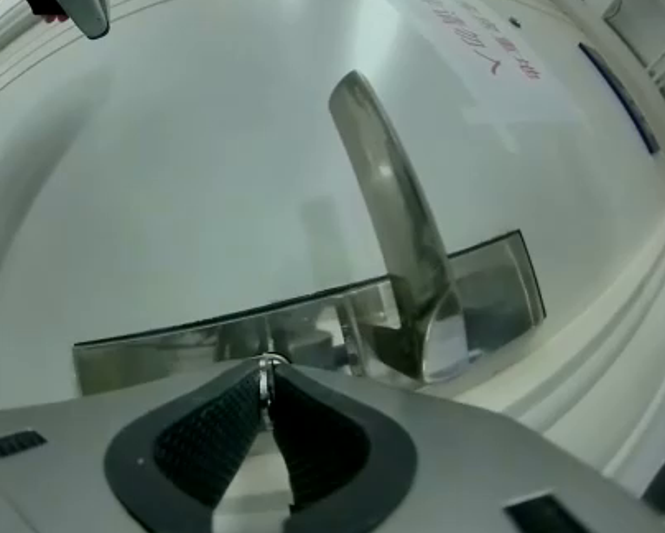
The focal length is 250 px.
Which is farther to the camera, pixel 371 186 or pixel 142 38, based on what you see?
pixel 142 38

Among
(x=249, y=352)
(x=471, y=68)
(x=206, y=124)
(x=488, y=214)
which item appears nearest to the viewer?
(x=249, y=352)

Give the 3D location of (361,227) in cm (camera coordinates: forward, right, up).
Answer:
(16.2, 1.9, 2.5)

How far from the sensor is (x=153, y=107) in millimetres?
150

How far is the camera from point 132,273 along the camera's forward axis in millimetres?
130

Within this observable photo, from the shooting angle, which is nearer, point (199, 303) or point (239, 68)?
point (199, 303)

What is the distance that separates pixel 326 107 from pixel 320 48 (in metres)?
0.083

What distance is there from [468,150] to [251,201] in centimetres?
18.2

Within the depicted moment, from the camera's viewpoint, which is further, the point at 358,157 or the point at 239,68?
the point at 239,68

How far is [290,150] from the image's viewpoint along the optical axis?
164 mm

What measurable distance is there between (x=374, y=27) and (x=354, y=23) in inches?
0.88

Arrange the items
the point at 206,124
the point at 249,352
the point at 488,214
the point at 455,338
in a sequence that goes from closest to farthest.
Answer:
1. the point at 455,338
2. the point at 249,352
3. the point at 206,124
4. the point at 488,214

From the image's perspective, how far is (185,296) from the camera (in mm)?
135

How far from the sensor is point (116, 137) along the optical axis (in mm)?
140

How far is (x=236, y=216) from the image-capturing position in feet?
0.489

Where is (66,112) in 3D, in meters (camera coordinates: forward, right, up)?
(0.131, -0.261, 0.155)

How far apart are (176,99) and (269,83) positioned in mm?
82

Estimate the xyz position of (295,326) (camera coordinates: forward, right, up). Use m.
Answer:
(0.139, -0.020, -0.034)

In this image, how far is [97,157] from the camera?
13.5cm

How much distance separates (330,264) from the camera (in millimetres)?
155

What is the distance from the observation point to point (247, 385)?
0.298 ft

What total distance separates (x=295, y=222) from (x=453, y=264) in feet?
0.356

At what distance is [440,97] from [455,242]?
0.454 ft
